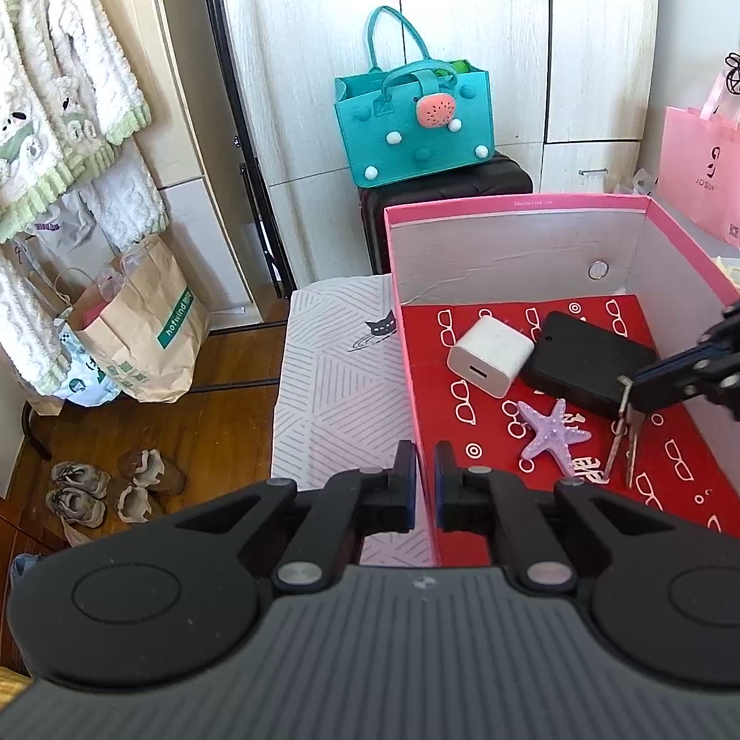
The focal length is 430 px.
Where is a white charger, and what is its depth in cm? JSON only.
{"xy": [489, 356], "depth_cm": 25.9}
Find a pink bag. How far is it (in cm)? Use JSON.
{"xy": [711, 171], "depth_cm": 73.2}
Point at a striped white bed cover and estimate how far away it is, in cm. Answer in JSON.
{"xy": [336, 364], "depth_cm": 31.6}
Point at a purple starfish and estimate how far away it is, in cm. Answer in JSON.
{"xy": [552, 435], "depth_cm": 24.7}
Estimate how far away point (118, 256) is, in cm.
84.6
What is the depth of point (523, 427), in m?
0.257
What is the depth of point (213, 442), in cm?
103.8
